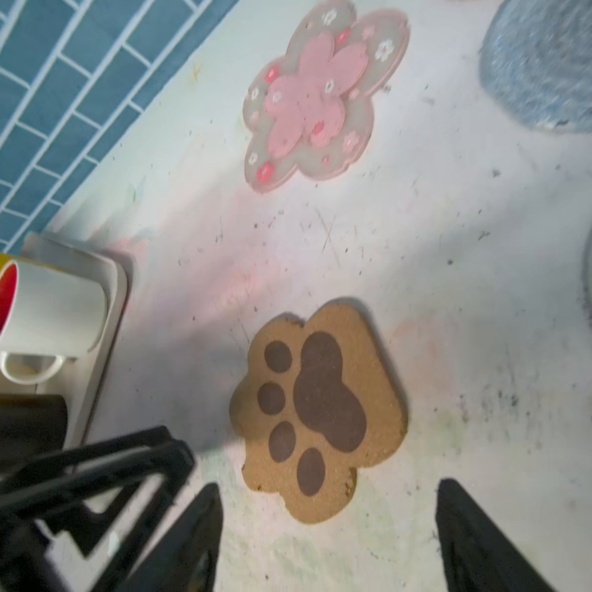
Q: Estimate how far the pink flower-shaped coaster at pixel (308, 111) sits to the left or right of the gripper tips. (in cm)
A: 1.2 cm to the left
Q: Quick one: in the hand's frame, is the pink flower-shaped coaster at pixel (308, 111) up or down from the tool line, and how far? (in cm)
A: 9.3 cm up
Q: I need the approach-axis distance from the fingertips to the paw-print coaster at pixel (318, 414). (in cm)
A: 9.7 cm
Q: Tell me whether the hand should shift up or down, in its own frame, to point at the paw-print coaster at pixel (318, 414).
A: down
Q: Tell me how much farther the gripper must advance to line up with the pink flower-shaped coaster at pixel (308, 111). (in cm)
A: 24.5 cm
